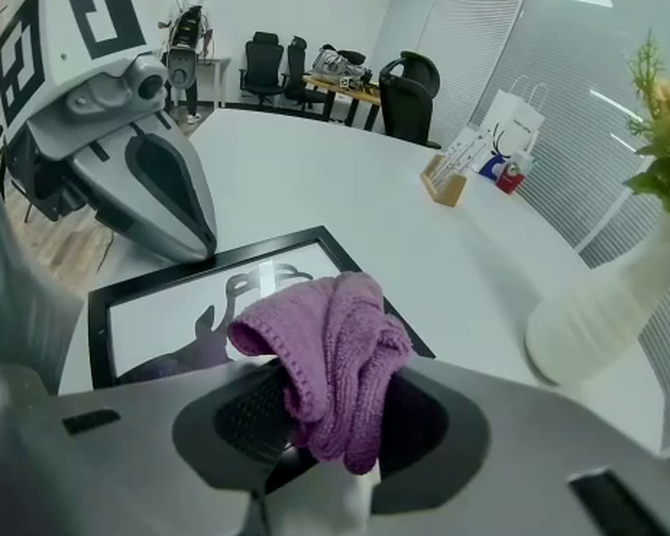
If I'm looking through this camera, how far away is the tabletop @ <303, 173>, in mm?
Roughly 295 millimeters
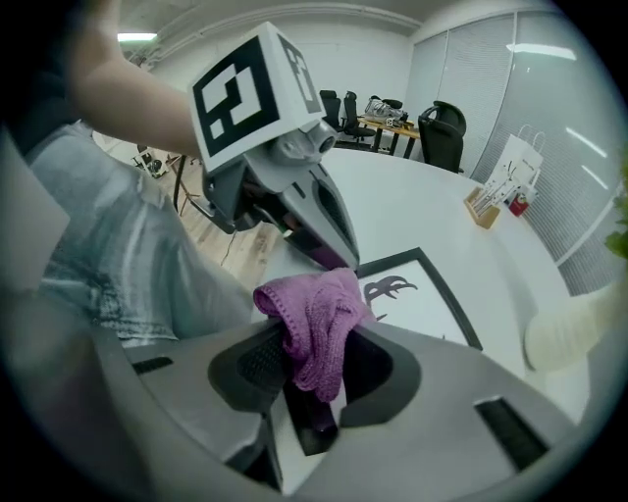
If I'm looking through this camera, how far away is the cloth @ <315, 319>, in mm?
Roughly 84 millimeters
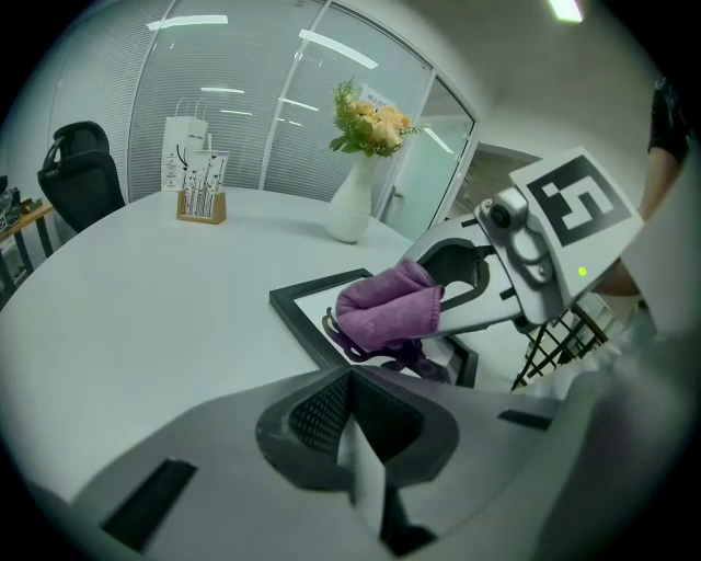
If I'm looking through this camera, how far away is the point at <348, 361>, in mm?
Roughly 124 millimeters
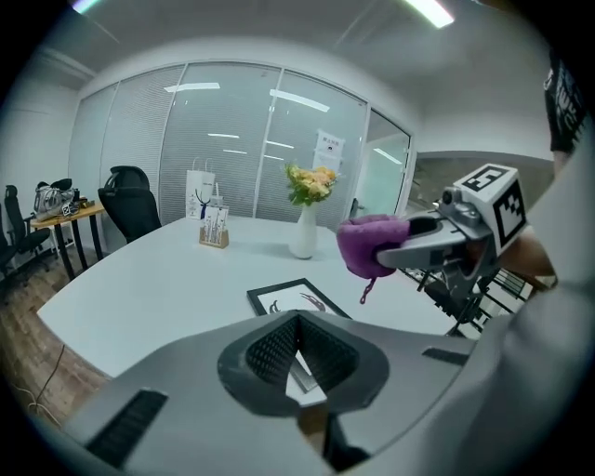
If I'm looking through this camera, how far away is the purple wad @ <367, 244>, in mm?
Roughly 138 millimeters
